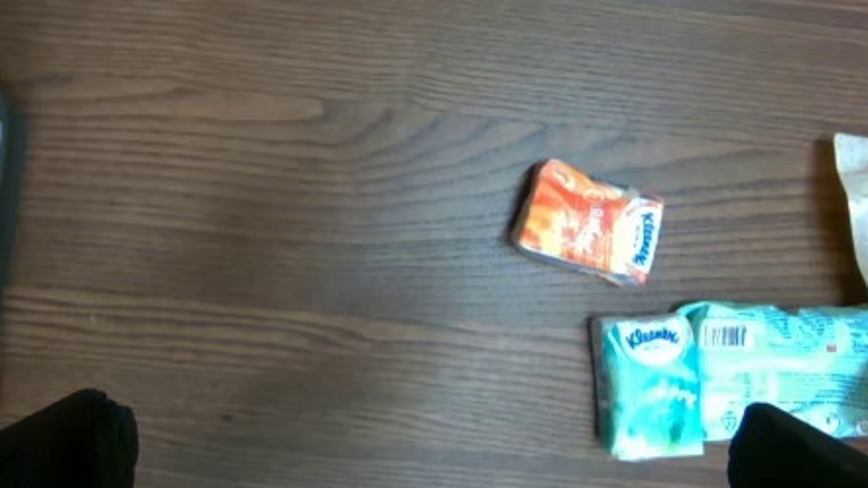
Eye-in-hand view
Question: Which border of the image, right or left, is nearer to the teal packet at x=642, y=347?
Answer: Right

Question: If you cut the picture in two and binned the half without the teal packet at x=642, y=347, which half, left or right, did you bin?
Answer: Left

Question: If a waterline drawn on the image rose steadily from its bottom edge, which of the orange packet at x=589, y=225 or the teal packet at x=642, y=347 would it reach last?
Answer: The orange packet

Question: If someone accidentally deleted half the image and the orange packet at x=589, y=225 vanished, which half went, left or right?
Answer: Right

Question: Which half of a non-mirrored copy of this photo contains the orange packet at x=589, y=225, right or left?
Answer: Right

